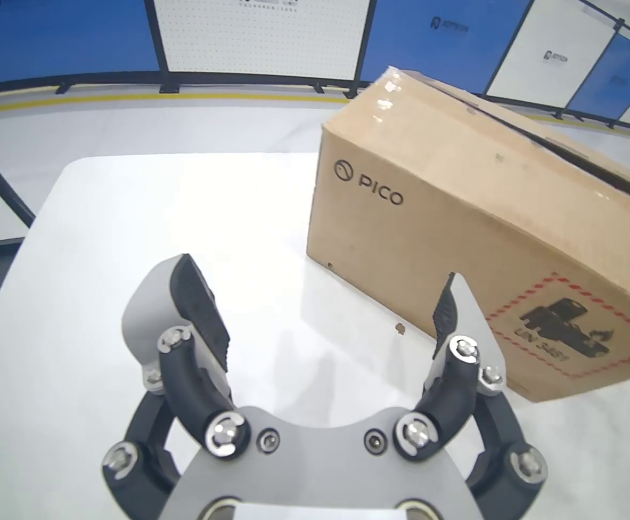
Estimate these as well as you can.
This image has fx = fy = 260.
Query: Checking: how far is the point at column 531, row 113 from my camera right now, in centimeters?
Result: Close to 286.5 centimeters.
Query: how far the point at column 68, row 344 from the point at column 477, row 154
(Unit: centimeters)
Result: They're about 39.0 centimeters apart.
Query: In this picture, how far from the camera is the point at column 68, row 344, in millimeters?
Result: The camera is 229 millimeters from the point at column 68, row 344.
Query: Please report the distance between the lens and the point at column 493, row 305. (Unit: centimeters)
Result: Its depth is about 19.8 centimeters.
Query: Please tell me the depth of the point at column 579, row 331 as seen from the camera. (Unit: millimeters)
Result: The point at column 579, row 331 sits about 164 millimeters away.
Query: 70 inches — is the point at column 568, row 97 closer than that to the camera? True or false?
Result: false
